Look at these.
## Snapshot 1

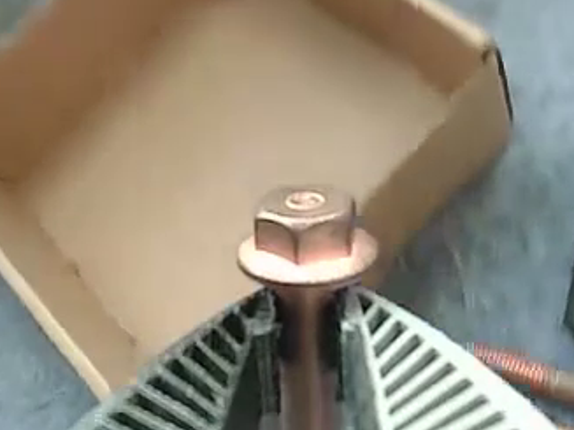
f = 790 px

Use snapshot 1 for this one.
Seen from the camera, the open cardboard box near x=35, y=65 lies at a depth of 30.7 centimetres.
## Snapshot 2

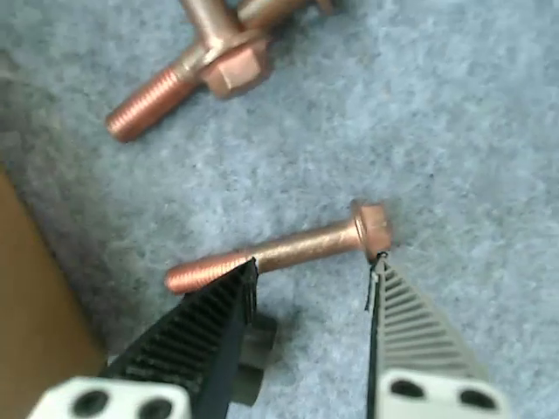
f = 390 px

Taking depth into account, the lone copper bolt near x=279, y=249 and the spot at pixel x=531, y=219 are 8.5 centimetres apart.
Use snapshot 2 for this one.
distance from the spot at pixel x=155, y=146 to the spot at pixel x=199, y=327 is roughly 5.6 centimetres
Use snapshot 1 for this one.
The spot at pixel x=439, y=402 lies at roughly 9.7 centimetres from the camera.
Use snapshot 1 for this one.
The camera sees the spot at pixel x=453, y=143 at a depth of 24.1 centimetres.
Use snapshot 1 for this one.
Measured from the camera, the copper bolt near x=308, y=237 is 11.9 centimetres away.
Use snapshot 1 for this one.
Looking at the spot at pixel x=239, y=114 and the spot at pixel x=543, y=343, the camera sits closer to the spot at pixel x=543, y=343.
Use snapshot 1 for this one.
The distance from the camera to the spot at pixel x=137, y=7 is 32.2 centimetres.
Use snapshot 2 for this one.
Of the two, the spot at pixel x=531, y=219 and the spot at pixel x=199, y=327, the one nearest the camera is the spot at pixel x=199, y=327.
